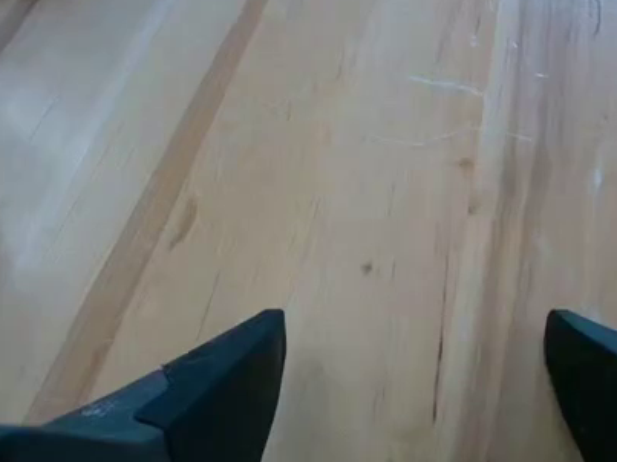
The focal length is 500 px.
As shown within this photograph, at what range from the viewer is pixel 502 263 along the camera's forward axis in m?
0.114

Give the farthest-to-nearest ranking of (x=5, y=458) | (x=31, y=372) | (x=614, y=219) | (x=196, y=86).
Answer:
1. (x=196, y=86)
2. (x=31, y=372)
3. (x=614, y=219)
4. (x=5, y=458)

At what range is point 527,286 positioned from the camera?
109mm

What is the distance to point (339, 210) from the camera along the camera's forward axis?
135 mm

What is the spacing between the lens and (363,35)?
0.559 ft

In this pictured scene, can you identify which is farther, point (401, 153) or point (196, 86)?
point (196, 86)

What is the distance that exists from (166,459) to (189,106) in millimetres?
135

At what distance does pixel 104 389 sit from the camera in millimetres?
129

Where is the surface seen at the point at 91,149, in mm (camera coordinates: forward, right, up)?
(178, -73, 28)

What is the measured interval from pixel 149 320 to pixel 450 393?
81 millimetres

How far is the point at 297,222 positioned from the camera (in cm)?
13.9

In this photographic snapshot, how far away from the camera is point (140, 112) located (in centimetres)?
18.1

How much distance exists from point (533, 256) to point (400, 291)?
0.107 feet

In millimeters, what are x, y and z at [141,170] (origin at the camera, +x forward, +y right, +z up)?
(166, -53, 19)

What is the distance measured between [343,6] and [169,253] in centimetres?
10.7

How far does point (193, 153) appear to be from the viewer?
164 millimetres

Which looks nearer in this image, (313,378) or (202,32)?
(313,378)

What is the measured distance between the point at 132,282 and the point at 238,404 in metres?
0.071

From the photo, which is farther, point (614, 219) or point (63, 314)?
point (63, 314)

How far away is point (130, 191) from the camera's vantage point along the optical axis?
0.534 ft

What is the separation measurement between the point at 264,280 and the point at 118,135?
83 mm

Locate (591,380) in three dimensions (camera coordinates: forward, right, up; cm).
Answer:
(8.1, 5.0, -2.6)

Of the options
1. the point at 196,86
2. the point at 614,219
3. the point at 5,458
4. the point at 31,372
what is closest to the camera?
the point at 5,458
